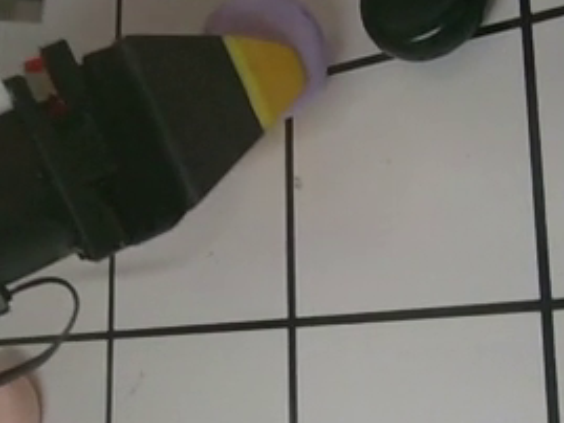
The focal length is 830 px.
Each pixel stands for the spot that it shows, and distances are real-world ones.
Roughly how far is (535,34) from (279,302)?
0.138m

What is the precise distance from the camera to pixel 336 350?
31.2 cm

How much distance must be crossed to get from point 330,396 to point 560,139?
0.407 feet

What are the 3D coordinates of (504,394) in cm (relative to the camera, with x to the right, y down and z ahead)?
(7.4, 6.1, 27.3)

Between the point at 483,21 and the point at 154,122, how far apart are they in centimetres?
12.8

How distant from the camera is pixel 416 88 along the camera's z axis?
31.3cm

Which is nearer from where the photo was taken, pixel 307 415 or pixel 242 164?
pixel 307 415

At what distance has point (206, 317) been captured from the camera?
34.9cm

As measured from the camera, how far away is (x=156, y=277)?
37.0 cm

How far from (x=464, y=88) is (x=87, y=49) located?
20.8cm

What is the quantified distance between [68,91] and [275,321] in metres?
0.128

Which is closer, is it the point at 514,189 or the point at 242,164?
the point at 514,189

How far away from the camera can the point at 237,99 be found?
0.274 m

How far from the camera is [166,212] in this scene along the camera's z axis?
26.3 centimetres

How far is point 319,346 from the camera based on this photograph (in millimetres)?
316

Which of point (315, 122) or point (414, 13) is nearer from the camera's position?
point (414, 13)

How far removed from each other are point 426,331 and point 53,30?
267 millimetres

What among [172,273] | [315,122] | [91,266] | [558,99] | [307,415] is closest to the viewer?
[558,99]

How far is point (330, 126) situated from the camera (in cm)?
33.1

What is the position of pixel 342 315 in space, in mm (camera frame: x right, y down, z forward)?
(23, 39, 313)

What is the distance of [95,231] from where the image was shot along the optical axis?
24.9cm

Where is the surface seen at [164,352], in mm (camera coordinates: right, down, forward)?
(-51, 62, 359)

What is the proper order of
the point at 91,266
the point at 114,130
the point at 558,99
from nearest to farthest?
the point at 114,130
the point at 558,99
the point at 91,266
